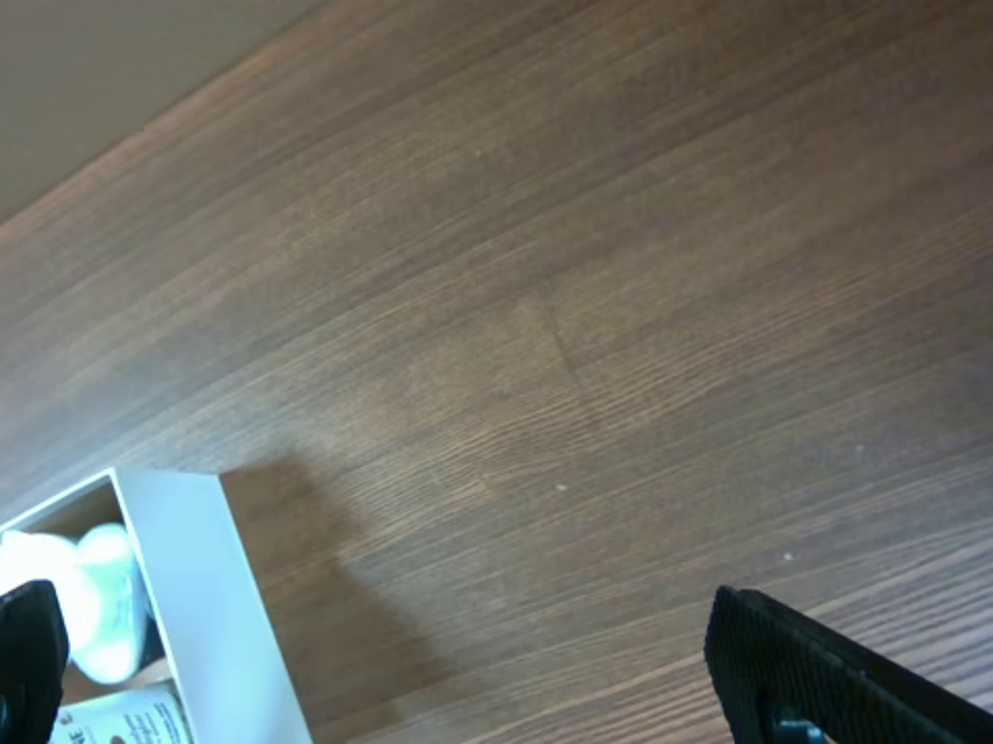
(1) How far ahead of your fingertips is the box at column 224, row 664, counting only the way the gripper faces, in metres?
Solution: 0.193 metres
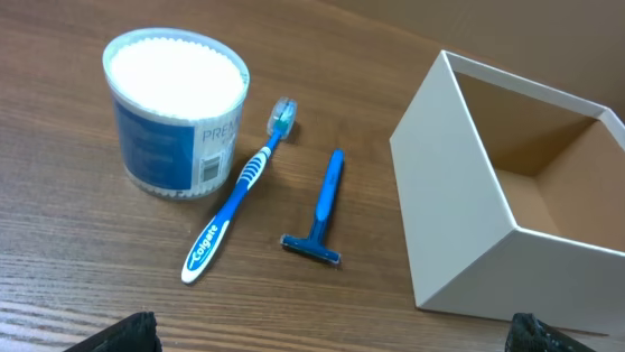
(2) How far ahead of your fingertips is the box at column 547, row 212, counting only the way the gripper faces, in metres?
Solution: 0.270 metres
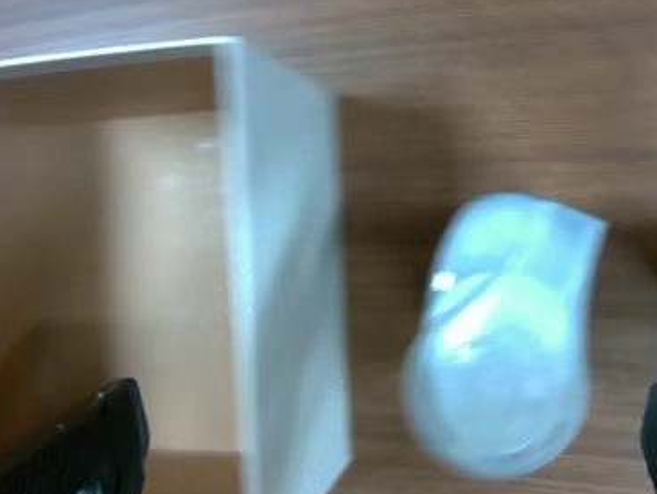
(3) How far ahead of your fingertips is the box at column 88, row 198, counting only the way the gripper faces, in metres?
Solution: 0.218 metres
